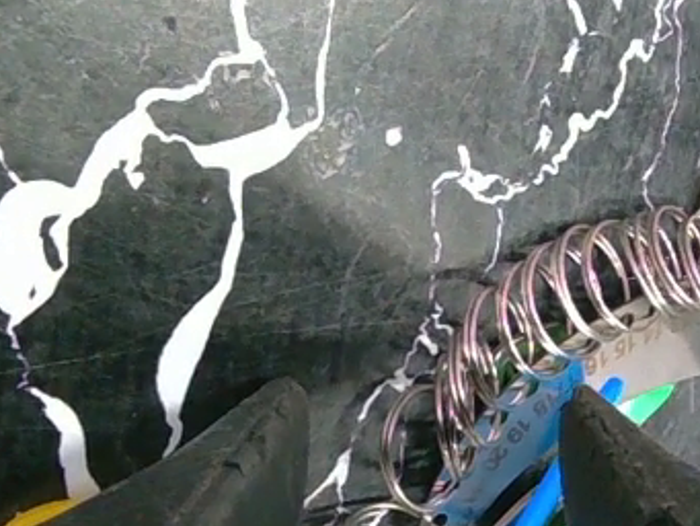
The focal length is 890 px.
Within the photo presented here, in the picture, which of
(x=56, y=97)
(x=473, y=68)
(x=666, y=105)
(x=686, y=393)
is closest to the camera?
(x=56, y=97)

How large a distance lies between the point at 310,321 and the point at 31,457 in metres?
0.047

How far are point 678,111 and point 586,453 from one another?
0.290ft

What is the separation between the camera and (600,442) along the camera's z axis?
110 mm

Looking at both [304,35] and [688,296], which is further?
[688,296]

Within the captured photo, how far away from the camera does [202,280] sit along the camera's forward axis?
0.451 feet

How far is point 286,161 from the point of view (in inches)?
5.42

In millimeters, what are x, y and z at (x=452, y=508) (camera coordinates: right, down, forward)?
(20, 47, 167)

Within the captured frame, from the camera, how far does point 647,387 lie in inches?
7.19

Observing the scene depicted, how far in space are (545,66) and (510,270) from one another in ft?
0.122

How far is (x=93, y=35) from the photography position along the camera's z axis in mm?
119

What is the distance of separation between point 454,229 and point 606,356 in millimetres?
43

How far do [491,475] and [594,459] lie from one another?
5.8cm

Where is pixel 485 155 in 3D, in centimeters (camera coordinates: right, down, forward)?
(2.4, -1.9, 15.5)

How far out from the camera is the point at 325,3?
13.2 cm

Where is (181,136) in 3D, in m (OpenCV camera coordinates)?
(-0.023, -0.018, 0.129)

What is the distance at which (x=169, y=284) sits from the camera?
0.444 ft

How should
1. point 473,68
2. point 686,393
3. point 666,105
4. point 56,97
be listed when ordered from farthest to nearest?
point 686,393, point 666,105, point 473,68, point 56,97

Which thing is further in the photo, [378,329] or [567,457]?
[378,329]

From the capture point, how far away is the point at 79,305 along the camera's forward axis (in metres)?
0.130

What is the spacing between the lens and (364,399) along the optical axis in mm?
159

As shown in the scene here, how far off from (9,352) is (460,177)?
7.6cm

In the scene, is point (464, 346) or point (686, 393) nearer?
point (464, 346)
